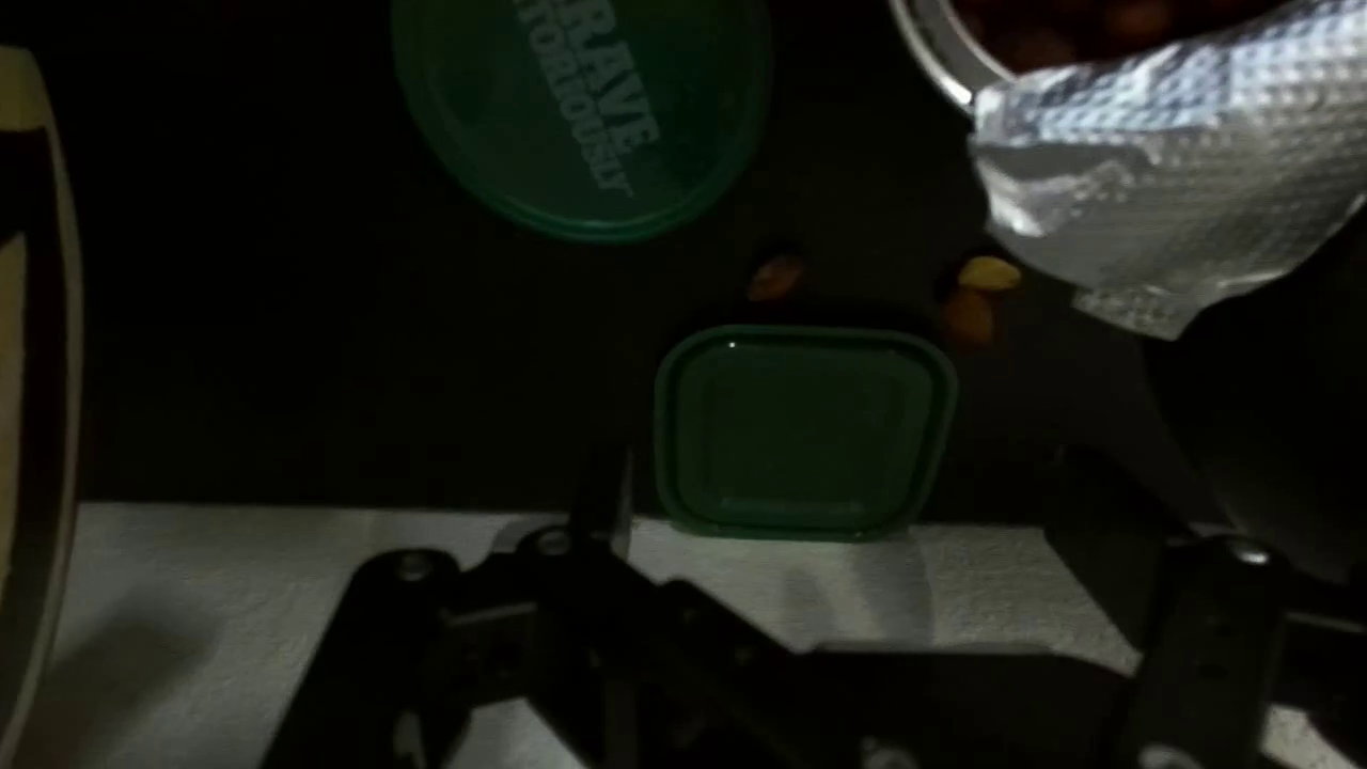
the green lunch box lid at pixel <804, 412> width (real) (inches):
3.6
sensor-to-green lunch box lid at pixel <804, 412> distance (inches):
9.7
